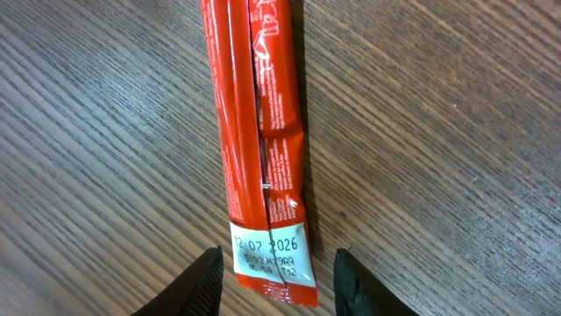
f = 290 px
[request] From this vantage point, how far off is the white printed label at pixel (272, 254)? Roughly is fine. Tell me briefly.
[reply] I'd say 10 centimeters.
